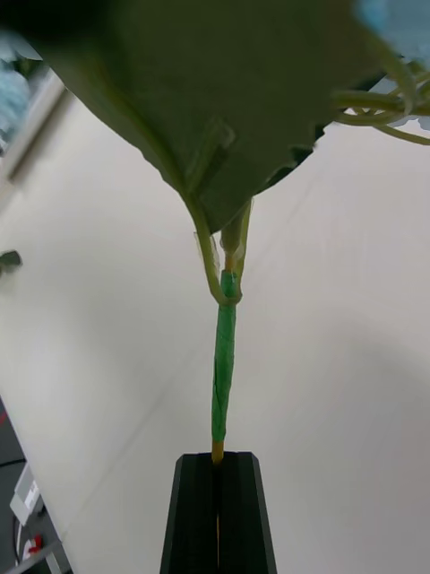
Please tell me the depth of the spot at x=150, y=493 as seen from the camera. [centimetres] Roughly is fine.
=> 30 centimetres.
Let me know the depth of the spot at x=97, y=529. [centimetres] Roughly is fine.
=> Looks like 32 centimetres.
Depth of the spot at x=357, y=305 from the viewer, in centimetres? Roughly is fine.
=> It's about 26 centimetres away.
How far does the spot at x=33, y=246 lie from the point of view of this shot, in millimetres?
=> 521 millimetres.
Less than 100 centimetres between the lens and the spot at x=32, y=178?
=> Yes
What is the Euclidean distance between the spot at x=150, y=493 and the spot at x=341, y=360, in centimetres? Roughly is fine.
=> Looks like 20 centimetres.
